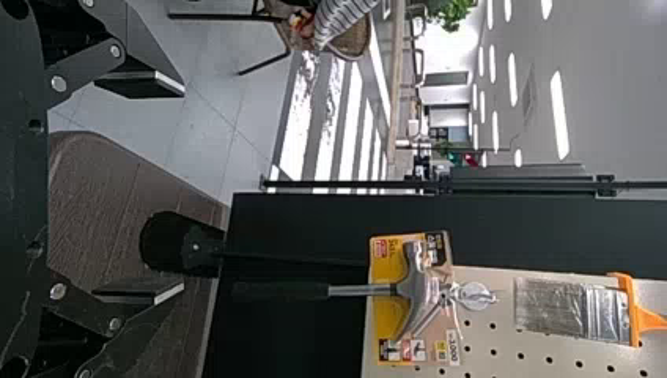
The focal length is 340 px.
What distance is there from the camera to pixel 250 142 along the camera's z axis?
5.906ft

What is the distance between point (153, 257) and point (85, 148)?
14.8 cm

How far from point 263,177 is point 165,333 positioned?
152.0 cm

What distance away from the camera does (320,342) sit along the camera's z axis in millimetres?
458

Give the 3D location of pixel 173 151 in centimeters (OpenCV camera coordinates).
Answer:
(-60.1, -13.5, 127.4)

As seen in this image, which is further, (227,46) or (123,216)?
(227,46)

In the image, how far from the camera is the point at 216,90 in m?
1.515

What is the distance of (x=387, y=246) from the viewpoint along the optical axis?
385 mm

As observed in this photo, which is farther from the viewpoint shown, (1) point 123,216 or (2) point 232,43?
(2) point 232,43

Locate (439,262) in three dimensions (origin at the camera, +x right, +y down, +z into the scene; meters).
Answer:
(0.112, 0.079, 0.361)

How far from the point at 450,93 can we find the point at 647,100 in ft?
13.563

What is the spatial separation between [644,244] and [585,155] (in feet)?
9.669

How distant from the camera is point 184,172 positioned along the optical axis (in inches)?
52.33

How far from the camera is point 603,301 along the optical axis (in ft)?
1.005

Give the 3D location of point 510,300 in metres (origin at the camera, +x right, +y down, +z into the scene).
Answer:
(0.202, 0.128, 0.386)

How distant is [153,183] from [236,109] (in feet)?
4.350

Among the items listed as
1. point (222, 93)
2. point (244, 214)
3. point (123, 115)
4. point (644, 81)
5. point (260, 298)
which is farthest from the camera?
point (644, 81)

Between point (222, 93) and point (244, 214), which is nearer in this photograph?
point (244, 214)

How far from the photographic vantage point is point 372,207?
1.643 feet

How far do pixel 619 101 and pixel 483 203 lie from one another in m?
2.807

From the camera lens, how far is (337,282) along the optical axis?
18.55 inches

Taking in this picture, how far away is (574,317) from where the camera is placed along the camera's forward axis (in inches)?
12.21

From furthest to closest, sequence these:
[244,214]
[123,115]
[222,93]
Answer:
[222,93] → [123,115] → [244,214]
